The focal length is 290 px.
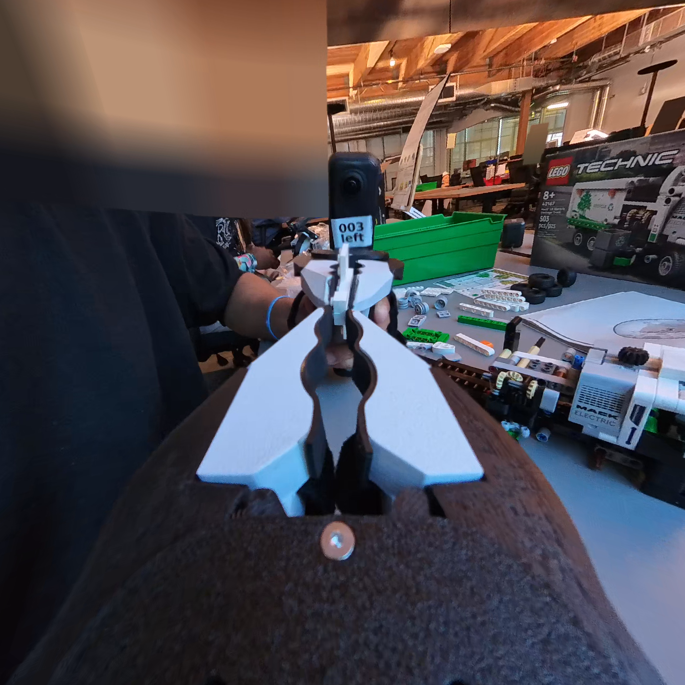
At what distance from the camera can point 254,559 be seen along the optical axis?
47 mm

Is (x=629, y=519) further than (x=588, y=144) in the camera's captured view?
No

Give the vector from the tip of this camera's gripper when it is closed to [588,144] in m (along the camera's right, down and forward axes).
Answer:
(0.420, -0.322, 0.337)

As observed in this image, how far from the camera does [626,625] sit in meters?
0.124

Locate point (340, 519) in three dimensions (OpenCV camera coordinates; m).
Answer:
(0.000, 0.032, 0.052)

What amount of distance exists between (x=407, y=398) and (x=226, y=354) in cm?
179.2

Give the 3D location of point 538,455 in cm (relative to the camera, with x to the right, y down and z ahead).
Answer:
(13.8, 8.0, 20.3)

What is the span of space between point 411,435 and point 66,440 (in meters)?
0.223

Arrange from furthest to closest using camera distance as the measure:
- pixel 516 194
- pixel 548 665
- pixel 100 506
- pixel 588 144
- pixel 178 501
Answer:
pixel 516 194, pixel 588 144, pixel 100 506, pixel 178 501, pixel 548 665

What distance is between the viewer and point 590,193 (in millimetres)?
455

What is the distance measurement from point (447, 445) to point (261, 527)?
4.5cm

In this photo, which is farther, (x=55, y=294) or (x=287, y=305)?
(x=287, y=305)

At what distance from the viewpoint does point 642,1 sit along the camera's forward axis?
11.820 ft

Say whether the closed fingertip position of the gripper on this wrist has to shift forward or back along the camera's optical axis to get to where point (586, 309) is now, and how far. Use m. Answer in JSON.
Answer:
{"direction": "forward", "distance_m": 0.220}

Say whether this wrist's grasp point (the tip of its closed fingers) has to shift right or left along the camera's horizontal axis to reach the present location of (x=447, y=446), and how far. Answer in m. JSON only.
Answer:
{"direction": "right", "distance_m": 0.026}

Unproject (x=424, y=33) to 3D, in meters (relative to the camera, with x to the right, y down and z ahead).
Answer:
(1.004, -3.796, 3.525)

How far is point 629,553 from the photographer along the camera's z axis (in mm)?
146

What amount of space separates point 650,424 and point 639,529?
0.195ft

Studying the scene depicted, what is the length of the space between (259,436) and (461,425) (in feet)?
0.171

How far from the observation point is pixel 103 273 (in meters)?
0.230

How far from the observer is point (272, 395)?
0.278ft

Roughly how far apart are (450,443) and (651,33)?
29.061 feet

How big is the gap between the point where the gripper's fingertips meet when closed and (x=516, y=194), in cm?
459.6

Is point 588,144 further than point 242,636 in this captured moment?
Yes

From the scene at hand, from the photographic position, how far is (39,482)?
0.163 metres

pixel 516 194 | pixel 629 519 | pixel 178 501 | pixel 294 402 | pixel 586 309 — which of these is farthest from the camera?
pixel 516 194

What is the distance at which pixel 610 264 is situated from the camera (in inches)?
17.98
